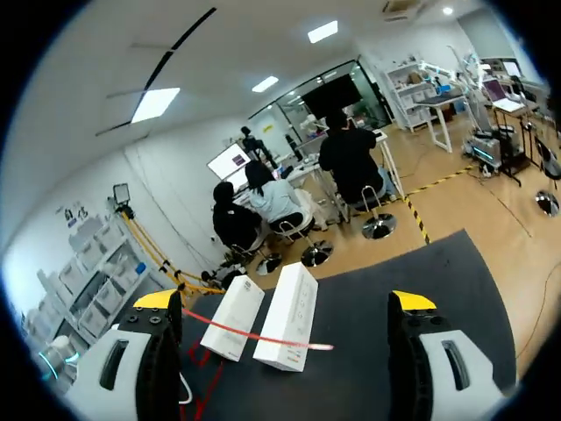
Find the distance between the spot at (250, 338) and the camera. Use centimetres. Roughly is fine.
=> 47 centimetres
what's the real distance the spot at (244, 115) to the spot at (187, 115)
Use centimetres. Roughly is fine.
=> 293 centimetres
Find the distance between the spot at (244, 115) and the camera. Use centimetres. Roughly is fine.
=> 544 centimetres
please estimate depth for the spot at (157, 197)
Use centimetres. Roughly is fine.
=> 234 centimetres
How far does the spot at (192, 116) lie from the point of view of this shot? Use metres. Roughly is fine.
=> 3.11 metres
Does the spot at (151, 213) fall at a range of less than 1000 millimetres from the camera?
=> no
